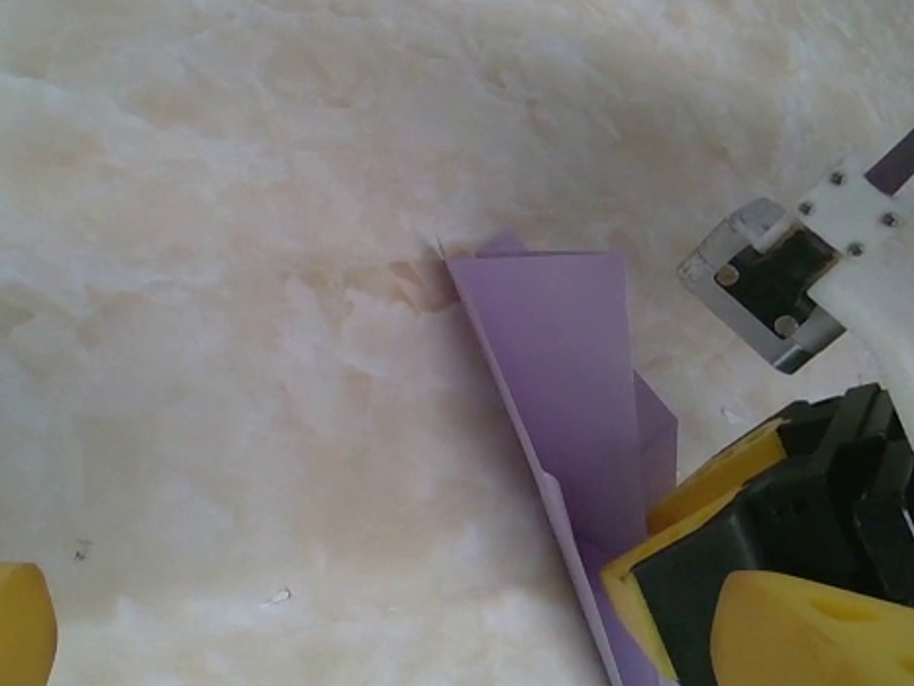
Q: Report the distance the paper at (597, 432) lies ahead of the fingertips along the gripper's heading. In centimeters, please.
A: 15.2 centimeters.
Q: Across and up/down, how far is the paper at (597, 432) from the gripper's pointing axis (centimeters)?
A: 7.3 centimeters right, 7.6 centimeters down.
